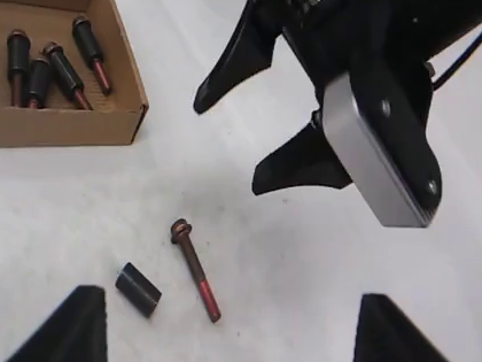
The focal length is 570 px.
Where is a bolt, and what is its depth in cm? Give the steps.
Pixel: (183, 228)
Endpoints: (177, 221), (210, 320)
Size in pixels = sqrt((210 - 177)**2 + (320 - 221)**2) = 104 px
True size ~ 7.1 cm
Distance from the camera = focal length * true size / size in pixels = 570 * 7.1 / 104 = 38.9 cm
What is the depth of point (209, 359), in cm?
36.4
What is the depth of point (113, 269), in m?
0.372
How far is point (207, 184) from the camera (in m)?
0.463
